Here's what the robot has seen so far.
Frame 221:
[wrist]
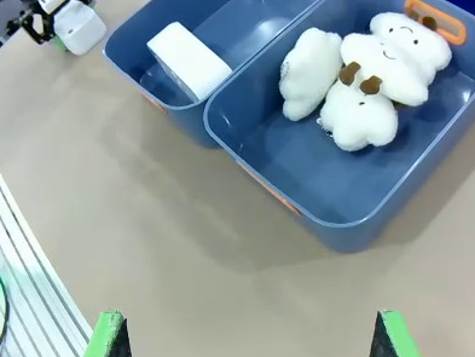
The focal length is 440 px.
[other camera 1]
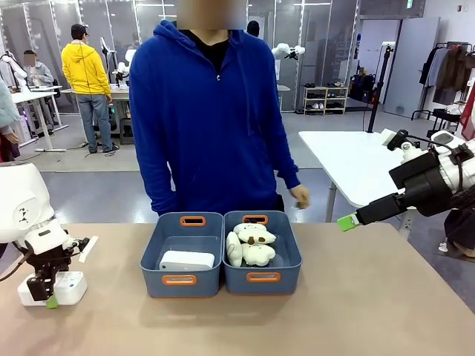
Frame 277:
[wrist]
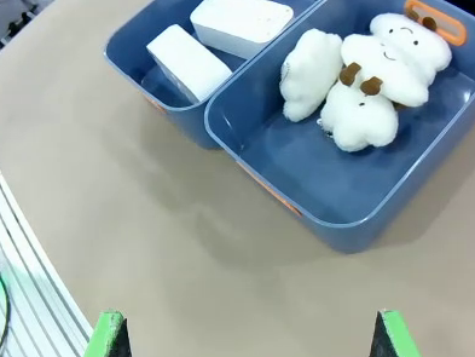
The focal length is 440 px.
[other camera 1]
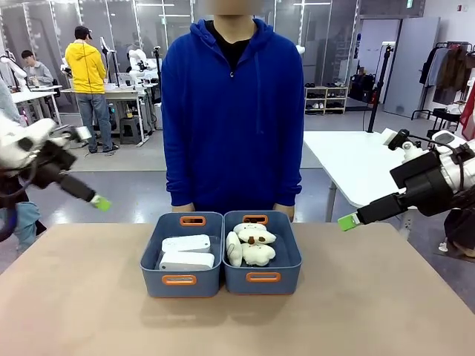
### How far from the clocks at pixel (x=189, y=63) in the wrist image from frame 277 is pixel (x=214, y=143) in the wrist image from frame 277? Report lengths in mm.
96

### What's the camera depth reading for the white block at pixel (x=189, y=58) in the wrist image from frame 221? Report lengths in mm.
478

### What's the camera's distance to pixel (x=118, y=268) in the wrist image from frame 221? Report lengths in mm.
480

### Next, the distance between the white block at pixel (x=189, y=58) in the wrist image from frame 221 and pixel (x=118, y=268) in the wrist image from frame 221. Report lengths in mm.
250

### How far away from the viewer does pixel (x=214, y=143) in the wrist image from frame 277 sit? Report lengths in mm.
502

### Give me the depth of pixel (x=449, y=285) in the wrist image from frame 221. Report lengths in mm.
372

